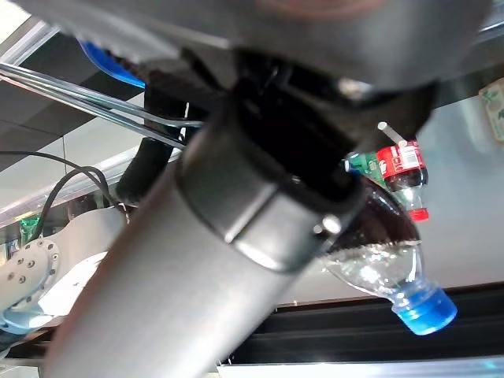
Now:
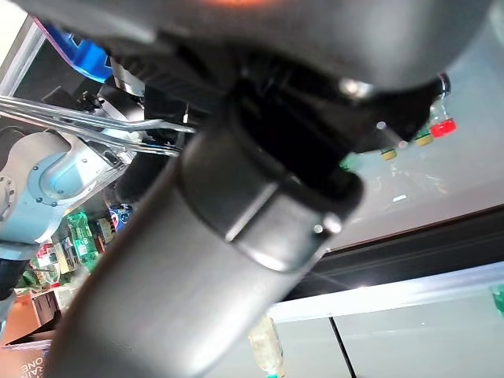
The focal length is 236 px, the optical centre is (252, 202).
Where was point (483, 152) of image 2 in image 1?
[447, 237]
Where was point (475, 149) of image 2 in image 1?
[441, 232]
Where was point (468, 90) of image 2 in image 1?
[440, 178]
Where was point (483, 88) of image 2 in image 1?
[454, 179]
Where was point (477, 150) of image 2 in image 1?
[443, 234]
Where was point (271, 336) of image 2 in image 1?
out of view
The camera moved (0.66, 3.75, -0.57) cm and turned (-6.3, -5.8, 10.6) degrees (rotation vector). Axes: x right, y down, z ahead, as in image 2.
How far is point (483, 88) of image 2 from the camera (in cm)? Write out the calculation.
Same point in image 1: (454, 179)
Lens distortion: too large to triangulate
Depth ≈ 42.6 cm
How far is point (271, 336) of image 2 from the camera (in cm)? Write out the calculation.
Same point in image 1: out of view, so can't triangulate
Depth ≈ 48.5 cm
